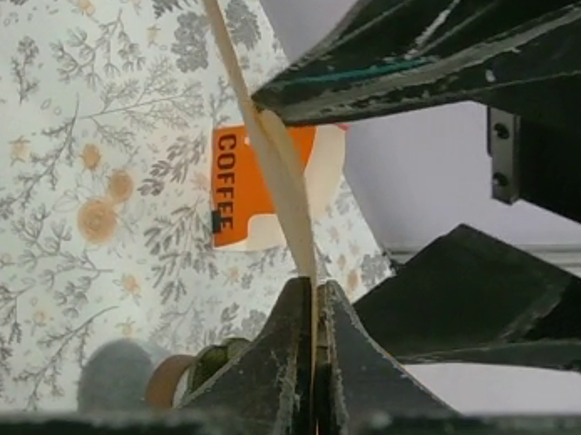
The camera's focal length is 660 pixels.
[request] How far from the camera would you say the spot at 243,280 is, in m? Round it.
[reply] 0.73 m
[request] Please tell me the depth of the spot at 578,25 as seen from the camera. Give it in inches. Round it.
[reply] 5 in
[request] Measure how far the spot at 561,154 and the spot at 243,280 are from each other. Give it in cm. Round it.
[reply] 54 cm
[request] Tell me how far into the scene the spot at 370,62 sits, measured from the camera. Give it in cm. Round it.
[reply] 15 cm
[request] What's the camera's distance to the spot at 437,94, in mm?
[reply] 141 mm
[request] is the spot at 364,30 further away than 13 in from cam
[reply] no
